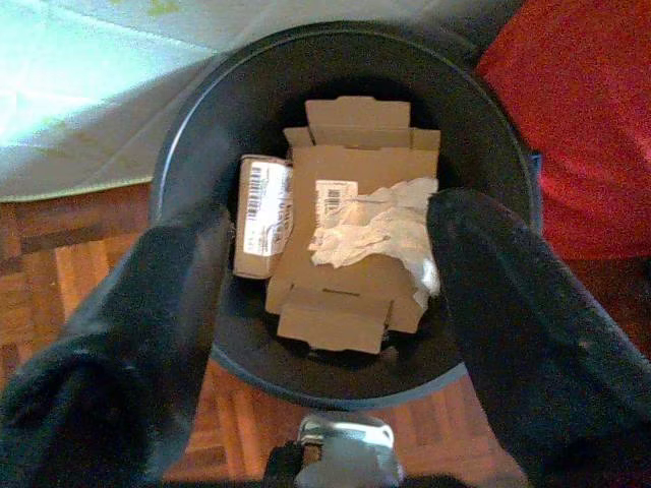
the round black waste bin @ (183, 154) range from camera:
0.34 meters
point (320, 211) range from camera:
0.45 meters
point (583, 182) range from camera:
0.31 meters
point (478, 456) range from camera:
0.56 meters
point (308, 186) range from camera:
0.45 meters
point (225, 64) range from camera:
0.32 meters
